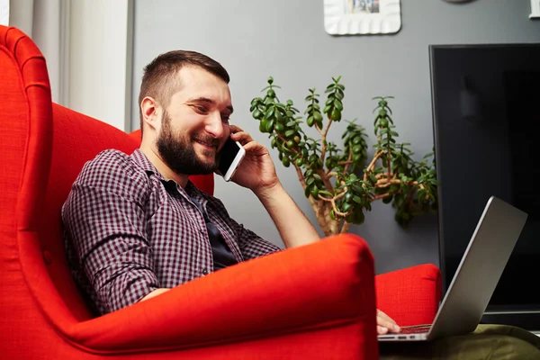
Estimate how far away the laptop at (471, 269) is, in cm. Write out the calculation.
Edges: (519, 209), (411, 341)
Real span ≈ 27.3 cm
Apparent span = √((519 - 411)² + (341 - 209)²) = 171 px
Focal length ≈ 580 px
Depth = focal length × real span / apparent span = 580 × 27.3 / 171 = 92.6 cm
